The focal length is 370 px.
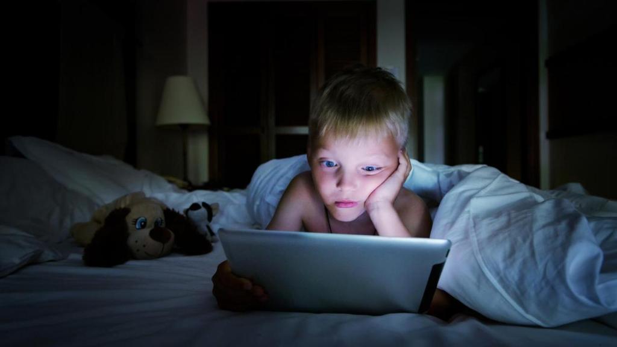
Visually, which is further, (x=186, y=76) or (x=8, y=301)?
(x=186, y=76)

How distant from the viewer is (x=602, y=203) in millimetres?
910

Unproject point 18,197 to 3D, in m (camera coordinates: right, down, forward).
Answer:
(-0.91, 0.07, 1.17)

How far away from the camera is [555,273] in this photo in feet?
1.51

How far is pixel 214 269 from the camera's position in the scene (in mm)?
873

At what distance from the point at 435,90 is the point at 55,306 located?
6.83 m

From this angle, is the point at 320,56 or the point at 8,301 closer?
the point at 8,301

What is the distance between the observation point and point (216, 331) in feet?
1.55

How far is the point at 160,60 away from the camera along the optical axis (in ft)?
9.46

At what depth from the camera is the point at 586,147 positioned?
2.67 m

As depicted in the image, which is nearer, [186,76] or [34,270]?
[34,270]

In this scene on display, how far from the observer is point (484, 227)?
56 centimetres

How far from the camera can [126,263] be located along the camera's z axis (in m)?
0.91

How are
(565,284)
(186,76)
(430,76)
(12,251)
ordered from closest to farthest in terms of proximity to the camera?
(565,284) → (12,251) → (186,76) → (430,76)

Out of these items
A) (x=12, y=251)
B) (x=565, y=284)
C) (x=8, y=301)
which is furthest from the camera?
(x=12, y=251)

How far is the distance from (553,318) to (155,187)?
1599mm

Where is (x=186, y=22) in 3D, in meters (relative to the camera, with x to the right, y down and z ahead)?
(-1.05, -1.30, 3.22)

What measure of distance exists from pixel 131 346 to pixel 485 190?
0.60 metres

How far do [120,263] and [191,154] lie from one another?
2.43m

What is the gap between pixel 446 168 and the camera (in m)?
1.01

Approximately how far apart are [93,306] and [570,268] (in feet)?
2.23

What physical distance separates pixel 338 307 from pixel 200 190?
4.36 ft

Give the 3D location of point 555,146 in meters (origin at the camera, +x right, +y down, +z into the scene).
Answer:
(2.05, -0.22, 3.09)
